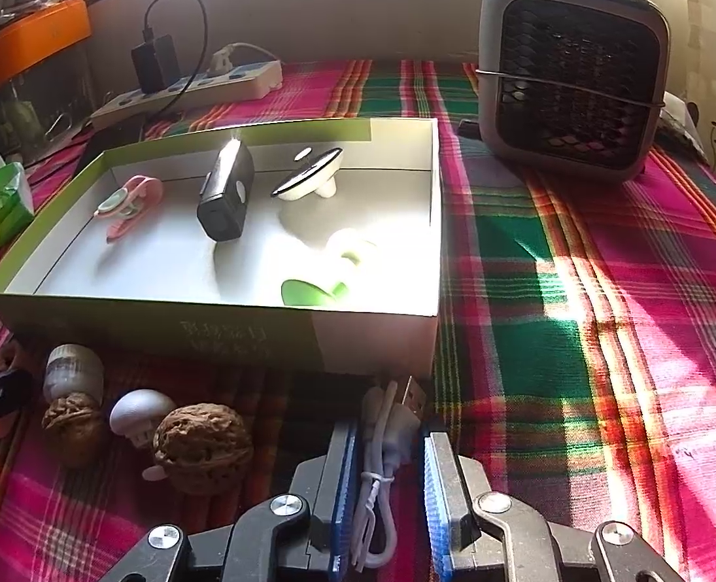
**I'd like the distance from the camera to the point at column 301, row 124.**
22.5 centimetres

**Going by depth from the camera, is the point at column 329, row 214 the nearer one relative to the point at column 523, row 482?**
no

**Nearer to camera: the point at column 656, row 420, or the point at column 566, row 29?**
the point at column 656, row 420

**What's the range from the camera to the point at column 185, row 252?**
20.3 centimetres

